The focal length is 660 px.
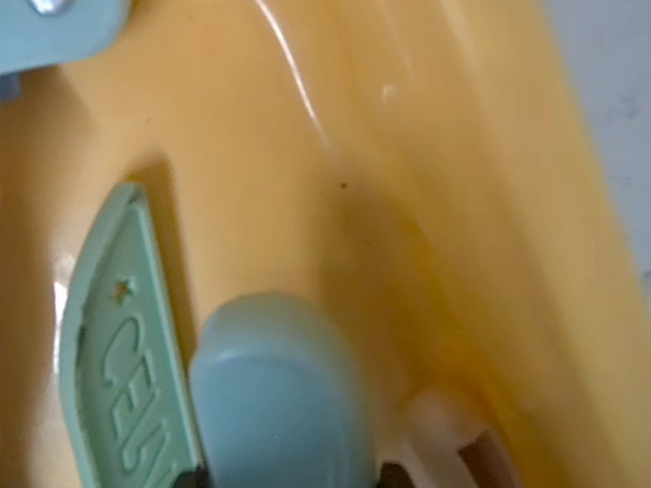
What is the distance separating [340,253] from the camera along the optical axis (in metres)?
0.112

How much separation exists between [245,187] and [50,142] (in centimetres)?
3.2

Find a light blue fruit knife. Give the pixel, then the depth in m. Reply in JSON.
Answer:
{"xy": [283, 369], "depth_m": 0.084}

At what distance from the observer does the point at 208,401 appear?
0.086m

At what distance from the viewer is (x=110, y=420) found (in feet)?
0.366

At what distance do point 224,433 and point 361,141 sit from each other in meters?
0.045

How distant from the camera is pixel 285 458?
8.9 cm

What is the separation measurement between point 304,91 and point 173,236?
1.22 inches

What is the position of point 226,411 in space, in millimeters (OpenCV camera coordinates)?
(-13, 19, 87)

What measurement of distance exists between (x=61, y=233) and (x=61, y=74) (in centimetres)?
2.4

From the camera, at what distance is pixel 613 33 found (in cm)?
10.4

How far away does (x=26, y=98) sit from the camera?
0.325 feet

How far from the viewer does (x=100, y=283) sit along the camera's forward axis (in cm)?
10.5

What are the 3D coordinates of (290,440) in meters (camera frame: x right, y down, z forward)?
(-0.005, 0.022, 0.088)

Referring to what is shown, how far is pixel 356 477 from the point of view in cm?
9.0
